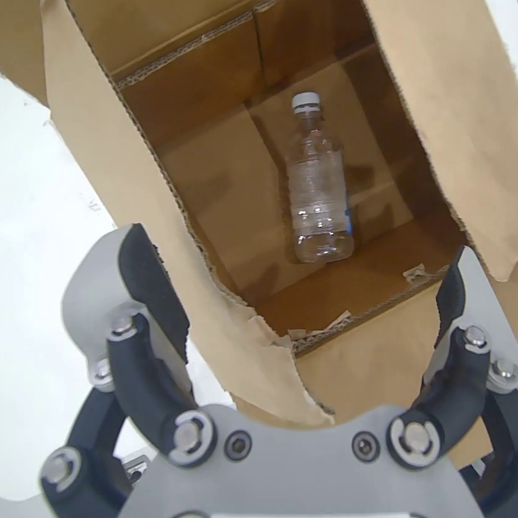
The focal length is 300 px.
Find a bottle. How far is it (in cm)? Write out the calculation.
Location: (316, 182)
Opposite edges: (309, 91), (325, 260)
Apparent span = √((325 - 309)² + (260 - 91)²) = 170 px
Actual span ≈ 18.1 cm
Distance = focal length · actual span / apparent span = 300 · 18.1 / 170 = 31.9 cm
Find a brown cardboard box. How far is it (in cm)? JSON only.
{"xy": [207, 58], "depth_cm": 23.3}
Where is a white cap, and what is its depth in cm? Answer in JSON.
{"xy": [307, 99], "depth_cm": 30.8}
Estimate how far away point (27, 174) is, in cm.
34.0
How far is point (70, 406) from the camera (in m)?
0.38
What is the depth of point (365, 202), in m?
0.38
